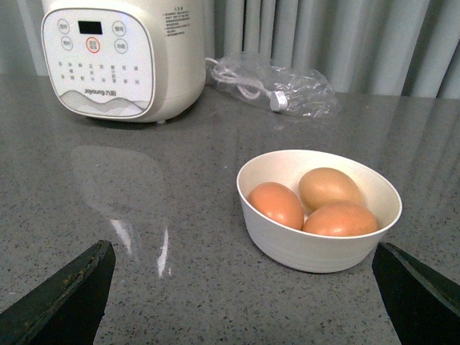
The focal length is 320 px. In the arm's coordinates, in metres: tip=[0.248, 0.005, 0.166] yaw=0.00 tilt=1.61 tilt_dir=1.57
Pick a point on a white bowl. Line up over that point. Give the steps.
White bowl: at (320, 251)
Spot straight below the gripper: below the image
Offset right in the image ≈ 0.060 m
Offset up in the image ≈ 0.079 m
Image right, in the arm's axes = (cos(yaw), sin(yaw)) = (cos(0.00), sin(0.00)) = (1.000, 0.000)
Image up, in the arm's axes = (-sin(yaw), cos(yaw)) = (0.000, 1.000)
Move = offset right × image right + offset up × image up = 0.060 × (1.000, 0.000) + 0.079 × (0.000, 1.000) = (0.060, 0.079) m
New position = tip + move = (0.248, 0.005) + (0.060, 0.079) = (0.308, 0.084) m
Length of the move = √(0.060² + 0.079²) = 0.099 m
Lined up to begin with (within 0.02 m)? 0.099 ≥ 0.02, so no
